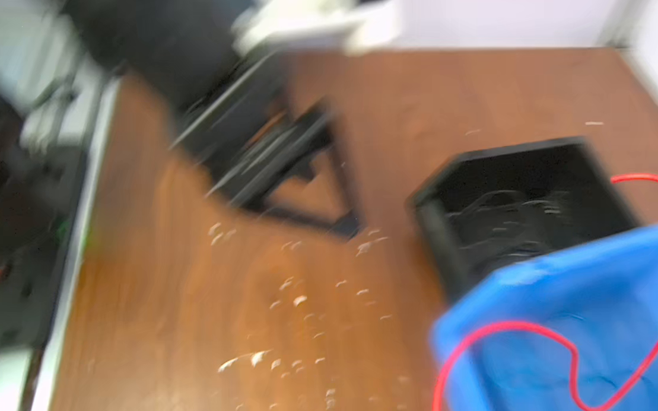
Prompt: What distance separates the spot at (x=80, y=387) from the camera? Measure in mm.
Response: ~326 mm

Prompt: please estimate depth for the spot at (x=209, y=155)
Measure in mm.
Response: ~205 mm

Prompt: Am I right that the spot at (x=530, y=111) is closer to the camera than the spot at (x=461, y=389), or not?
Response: no

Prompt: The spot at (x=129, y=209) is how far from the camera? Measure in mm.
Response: ~422 mm

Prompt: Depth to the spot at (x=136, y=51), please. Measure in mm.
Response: ~210 mm

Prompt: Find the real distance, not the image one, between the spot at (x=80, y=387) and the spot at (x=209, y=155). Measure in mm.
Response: ~224 mm

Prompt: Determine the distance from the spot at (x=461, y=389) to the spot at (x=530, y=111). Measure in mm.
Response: ~407 mm

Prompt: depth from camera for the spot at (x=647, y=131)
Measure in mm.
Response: ~498 mm

